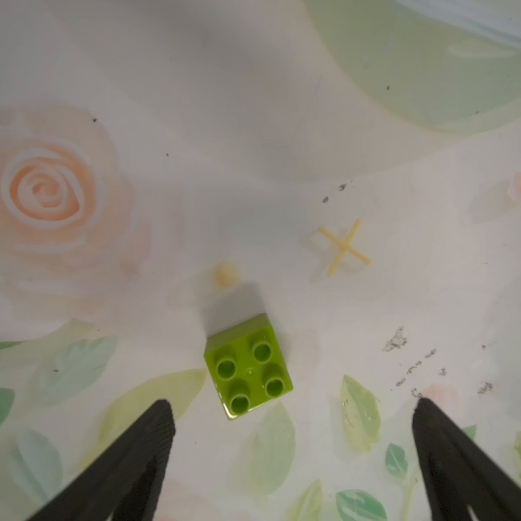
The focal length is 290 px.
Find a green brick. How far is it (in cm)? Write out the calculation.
Location: (242, 355)
Opposite edges: (213, 381), (280, 352)
Size in pixels = sqrt((280 - 213)**2 + (381 - 352)**2) = 73 px
True size ~ 3.1 cm
Depth = focal length * true size / size in pixels = 290 * 3.1 / 73 = 12.3 cm
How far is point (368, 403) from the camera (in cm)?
16.5
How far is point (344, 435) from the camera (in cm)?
16.4
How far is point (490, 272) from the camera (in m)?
0.179
